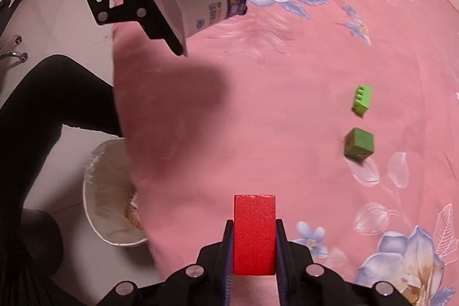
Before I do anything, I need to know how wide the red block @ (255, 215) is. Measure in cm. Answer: 2.0 cm
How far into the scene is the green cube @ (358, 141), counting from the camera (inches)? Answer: 10.1 in
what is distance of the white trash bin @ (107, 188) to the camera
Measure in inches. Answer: 20.8 in
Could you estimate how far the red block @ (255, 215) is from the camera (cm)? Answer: 10.6 cm
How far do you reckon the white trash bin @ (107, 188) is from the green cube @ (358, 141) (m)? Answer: 0.594 m
